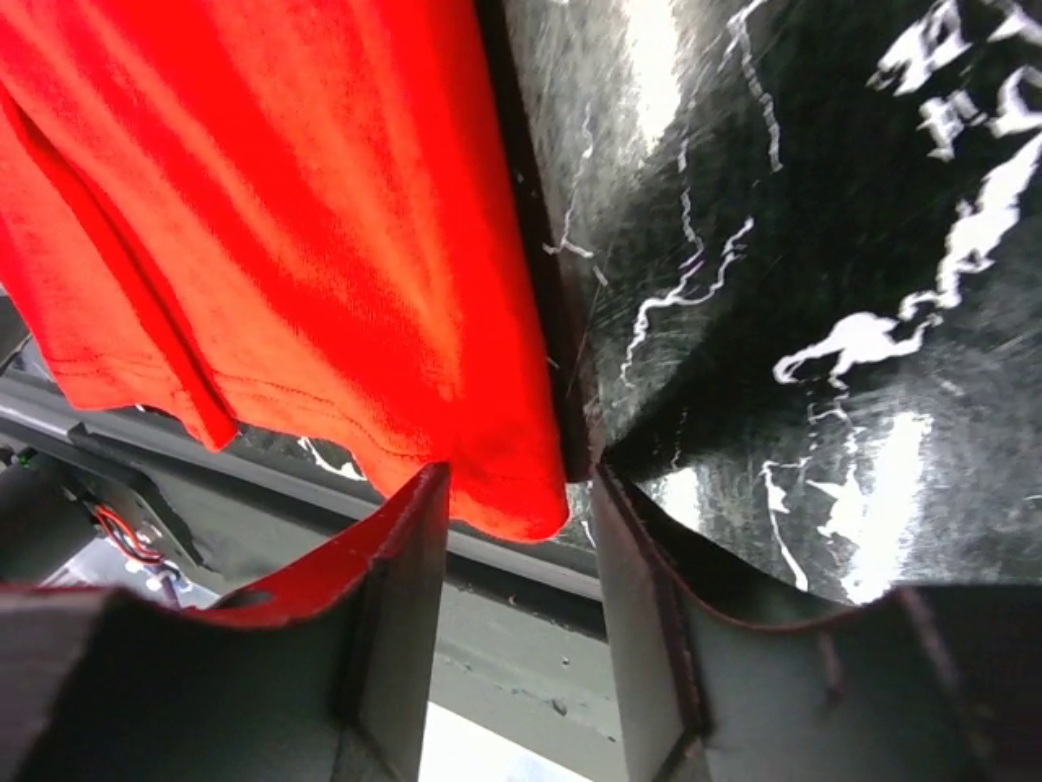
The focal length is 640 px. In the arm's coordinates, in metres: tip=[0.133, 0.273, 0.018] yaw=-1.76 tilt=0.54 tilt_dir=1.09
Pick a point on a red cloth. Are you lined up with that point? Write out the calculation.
Red cloth: at (258, 227)
Where the gripper would land: (519, 481)
Gap right in the image ~ -0.063 m
Gap up in the image ~ 0.050 m
Image right, in the arm's axes = (cos(yaw), sin(yaw)) = (cos(-1.76), sin(-1.76)) = (-0.188, -0.982)
Image up, in the arm's axes = (-sin(yaw), cos(yaw)) = (0.982, -0.188)
Move = gap right * image right + gap up * image up = -0.063 * (-0.188, -0.982) + 0.050 * (0.982, -0.188) = (0.061, 0.052) m
Target = tip + move = (0.133, 0.273) + (0.061, 0.052) = (0.194, 0.325) m
Distance to move = sqrt(0.061**2 + 0.052**2) = 0.080 m
Lined up (within 0.02 m)? 0.080 >= 0.02, so no
